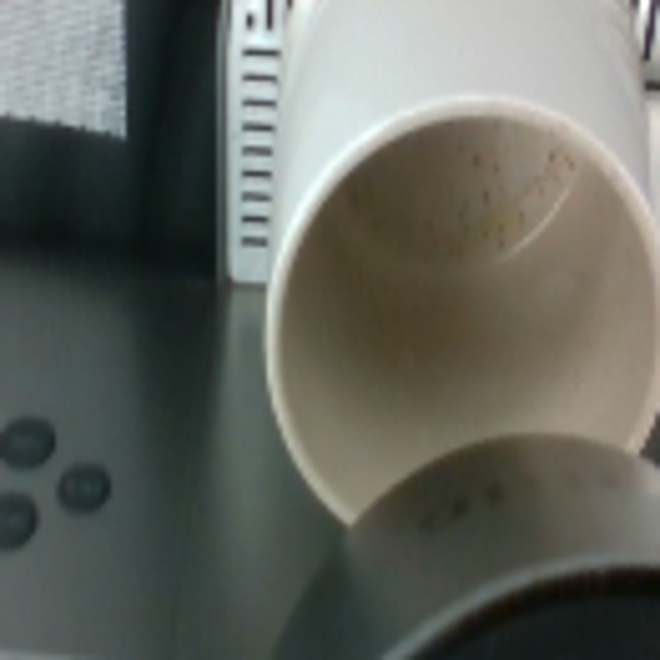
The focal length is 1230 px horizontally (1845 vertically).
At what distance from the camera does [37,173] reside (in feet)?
1.35

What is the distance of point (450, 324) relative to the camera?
1.205 feet

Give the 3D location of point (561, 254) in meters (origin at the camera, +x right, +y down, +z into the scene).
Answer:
(0.066, -0.014, 0.358)

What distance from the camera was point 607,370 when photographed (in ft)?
1.04

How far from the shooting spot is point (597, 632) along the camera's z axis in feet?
0.49

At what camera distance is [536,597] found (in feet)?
0.49

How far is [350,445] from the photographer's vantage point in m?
0.33

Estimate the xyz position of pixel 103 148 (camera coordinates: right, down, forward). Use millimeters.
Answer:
(-74, -40, 405)

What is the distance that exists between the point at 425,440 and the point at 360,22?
80 millimetres

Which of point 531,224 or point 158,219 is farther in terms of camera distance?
point 158,219

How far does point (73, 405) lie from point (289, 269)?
4.13 inches

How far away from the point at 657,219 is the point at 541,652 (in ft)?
0.48

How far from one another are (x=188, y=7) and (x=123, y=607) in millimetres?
131

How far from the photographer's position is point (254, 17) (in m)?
0.36

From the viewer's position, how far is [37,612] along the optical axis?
0.32 metres

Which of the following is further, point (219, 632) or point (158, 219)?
point (158, 219)

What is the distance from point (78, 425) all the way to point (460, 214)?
0.400 ft

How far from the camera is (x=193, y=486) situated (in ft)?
1.15

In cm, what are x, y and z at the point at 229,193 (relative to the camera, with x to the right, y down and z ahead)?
(-3.2, -2.9, 39.0)

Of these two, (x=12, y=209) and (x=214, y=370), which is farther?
(x=12, y=209)

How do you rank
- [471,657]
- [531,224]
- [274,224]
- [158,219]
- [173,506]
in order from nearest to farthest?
[471,657] → [274,224] → [173,506] → [531,224] → [158,219]

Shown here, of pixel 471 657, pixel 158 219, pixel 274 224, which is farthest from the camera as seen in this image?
pixel 158 219

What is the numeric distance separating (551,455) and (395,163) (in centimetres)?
19.1
